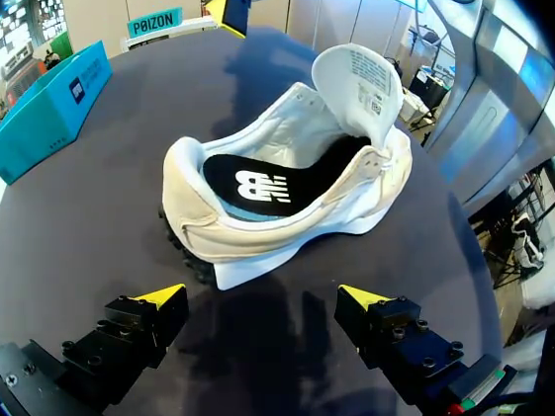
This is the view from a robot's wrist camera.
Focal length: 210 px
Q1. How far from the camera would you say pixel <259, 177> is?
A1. 5.7 inches, roughly.

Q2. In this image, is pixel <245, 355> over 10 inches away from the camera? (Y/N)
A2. N

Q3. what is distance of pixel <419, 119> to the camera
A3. I'd estimate 67.3 inches.

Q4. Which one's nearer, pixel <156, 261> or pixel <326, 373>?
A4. I'd say pixel <326, 373>.

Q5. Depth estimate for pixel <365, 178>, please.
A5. 5.1 inches.

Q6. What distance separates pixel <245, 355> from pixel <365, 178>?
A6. Somewhere around 6.6 inches.

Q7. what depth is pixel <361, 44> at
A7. About 68.6 inches from the camera.

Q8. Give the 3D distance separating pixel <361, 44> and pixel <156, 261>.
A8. About 108.2 inches.

